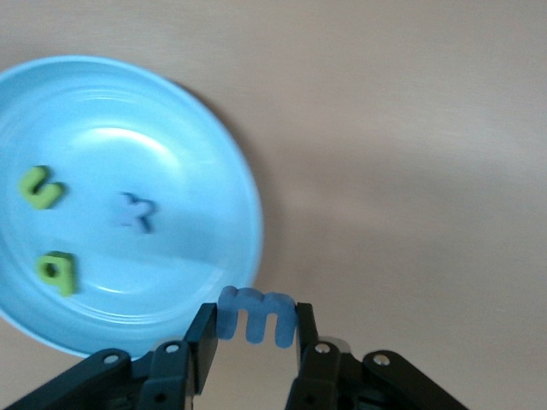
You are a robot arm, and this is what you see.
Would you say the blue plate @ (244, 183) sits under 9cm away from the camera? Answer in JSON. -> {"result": false}
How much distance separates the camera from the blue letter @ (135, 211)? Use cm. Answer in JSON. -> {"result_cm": 22.1}
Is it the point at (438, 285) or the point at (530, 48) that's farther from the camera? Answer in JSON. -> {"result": "point at (438, 285)"}
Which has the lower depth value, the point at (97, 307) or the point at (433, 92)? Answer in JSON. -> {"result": "point at (433, 92)"}
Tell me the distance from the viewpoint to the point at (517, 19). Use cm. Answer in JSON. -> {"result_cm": 19.8}
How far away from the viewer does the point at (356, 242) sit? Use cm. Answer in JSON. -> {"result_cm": 23.7}
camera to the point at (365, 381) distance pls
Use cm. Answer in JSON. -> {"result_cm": 10.6}
